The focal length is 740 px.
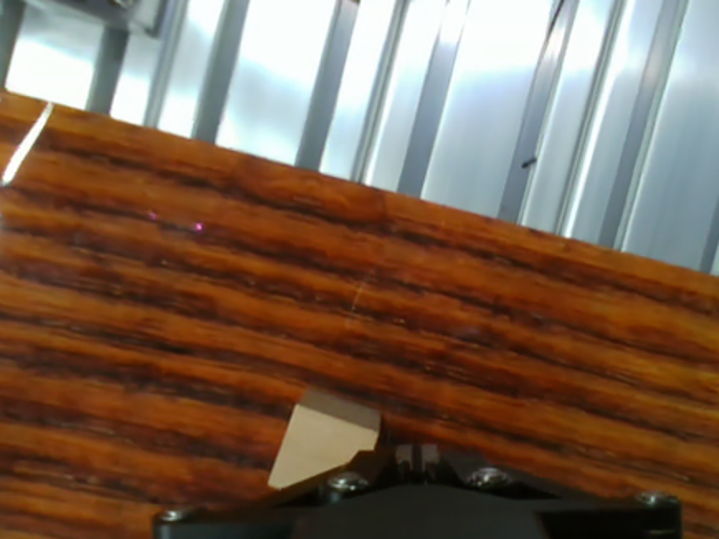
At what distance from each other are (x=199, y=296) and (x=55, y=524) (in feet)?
0.333

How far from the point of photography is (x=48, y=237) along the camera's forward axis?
0.293 meters

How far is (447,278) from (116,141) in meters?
0.134

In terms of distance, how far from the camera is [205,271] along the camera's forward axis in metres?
0.290

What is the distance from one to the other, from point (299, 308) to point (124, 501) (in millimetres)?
98

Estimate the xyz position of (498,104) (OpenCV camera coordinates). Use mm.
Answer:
(53, -63, 281)

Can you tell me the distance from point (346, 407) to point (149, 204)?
0.106 metres

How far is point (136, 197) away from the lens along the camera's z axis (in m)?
0.290

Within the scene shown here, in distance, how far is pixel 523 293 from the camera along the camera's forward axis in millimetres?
282

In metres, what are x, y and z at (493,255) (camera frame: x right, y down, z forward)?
(0.051, -0.005, 0.282)

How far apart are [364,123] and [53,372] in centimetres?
15.0

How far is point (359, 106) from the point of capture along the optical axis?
28.5cm

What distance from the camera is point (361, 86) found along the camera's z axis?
285 mm

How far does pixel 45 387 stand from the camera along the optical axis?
295 millimetres

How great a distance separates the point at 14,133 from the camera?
292 mm

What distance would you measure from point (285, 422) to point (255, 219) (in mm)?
78

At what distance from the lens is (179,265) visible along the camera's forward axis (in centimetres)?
29.0

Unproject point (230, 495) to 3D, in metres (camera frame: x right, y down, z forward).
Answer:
(-0.048, 0.086, 0.293)
